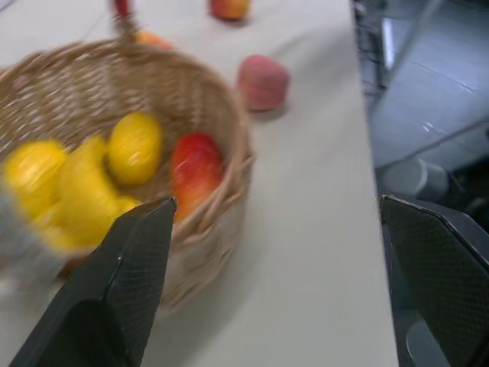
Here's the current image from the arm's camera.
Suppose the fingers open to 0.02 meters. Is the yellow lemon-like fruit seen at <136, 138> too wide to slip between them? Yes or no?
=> Yes
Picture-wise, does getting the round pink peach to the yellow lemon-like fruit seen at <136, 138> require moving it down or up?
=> Down
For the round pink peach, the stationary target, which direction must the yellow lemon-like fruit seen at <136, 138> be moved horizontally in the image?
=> Right
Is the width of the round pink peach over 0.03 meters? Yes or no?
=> Yes
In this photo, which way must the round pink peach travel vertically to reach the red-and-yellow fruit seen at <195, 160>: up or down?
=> Down
